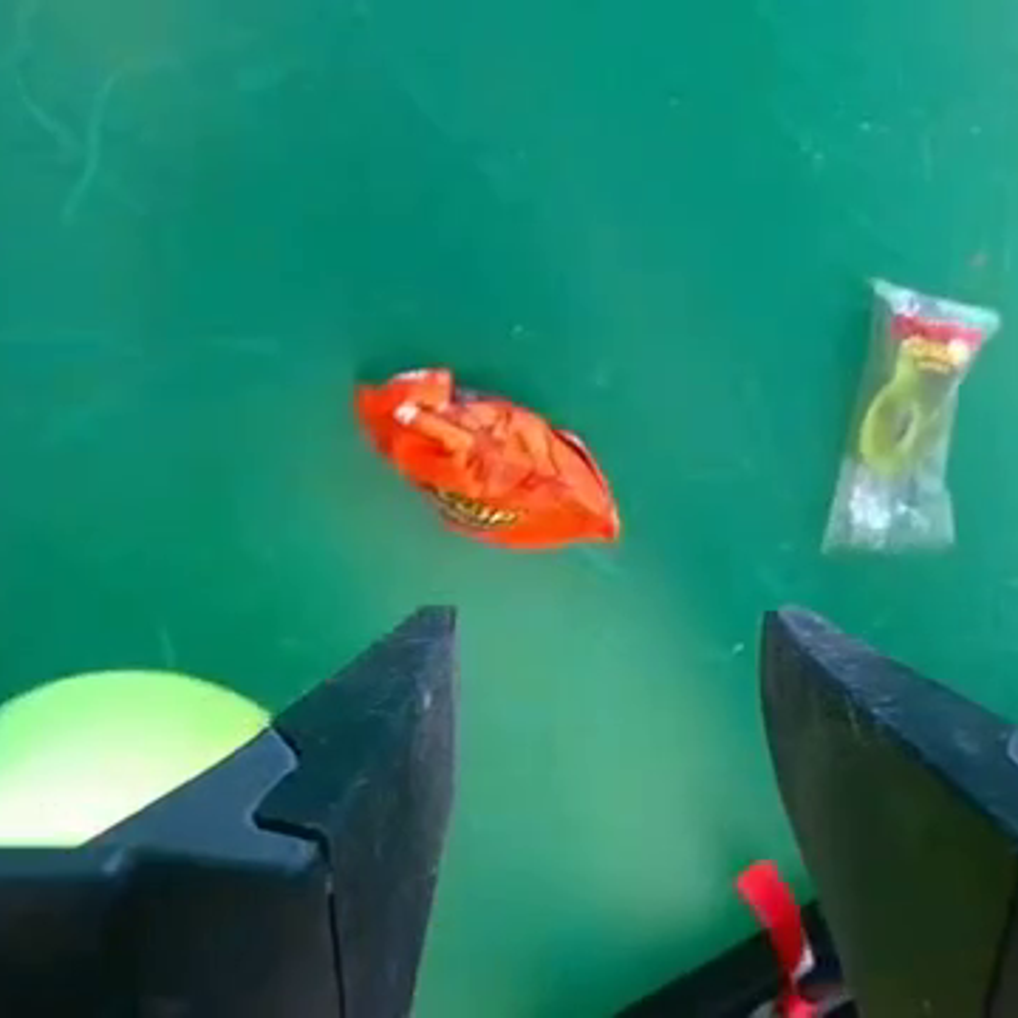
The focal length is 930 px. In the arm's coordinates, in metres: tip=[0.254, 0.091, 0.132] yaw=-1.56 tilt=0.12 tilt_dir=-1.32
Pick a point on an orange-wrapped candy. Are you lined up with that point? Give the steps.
Orange-wrapped candy: at (487, 462)
Spot straight below the gripper: (529, 411)
Offset right in the picture ≈ -0.011 m
Offset up in the picture ≈ -0.011 m
Picture right, in the arm's axes = (cos(yaw), sin(yaw)) = (cos(-1.56), sin(-1.56)) = (0.011, -1.000)
Picture up, in the arm's axes = (-sin(yaw), cos(yaw)) = (1.000, 0.011)
Move = offset right · picture right + offset up · picture up = -0.011 · (0.011, -1.000) + (-0.011) · (1.000, 0.011) = (-0.011, 0.011) m
Target = tip + move = (0.254, 0.091) + (-0.011, 0.011) = (0.243, 0.102) m
Distance to move = √((-0.011)² + 0.011²) = 0.016 m
Lined up (within 0.02 m)? 0.016 < 0.02, so yes
